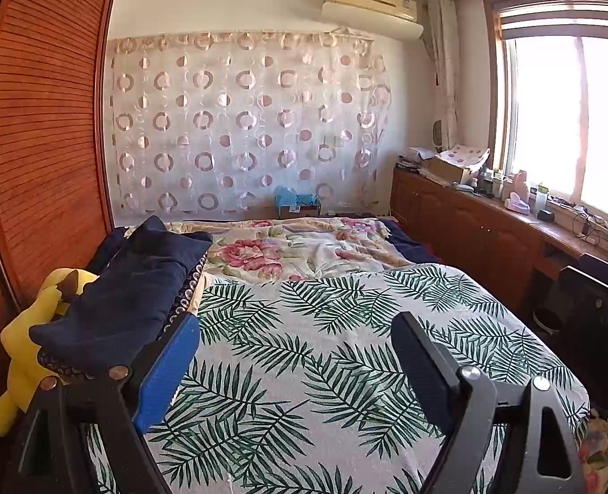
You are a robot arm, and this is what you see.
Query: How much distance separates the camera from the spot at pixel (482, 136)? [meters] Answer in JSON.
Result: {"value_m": 1.624}
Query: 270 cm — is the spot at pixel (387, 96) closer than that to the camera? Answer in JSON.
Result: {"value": true}
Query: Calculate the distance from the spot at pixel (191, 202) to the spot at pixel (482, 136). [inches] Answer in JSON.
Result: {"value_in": 88.4}
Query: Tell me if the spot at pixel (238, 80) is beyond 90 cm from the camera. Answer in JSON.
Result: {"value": true}
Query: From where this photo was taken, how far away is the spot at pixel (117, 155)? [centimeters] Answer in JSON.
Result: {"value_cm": 164.7}
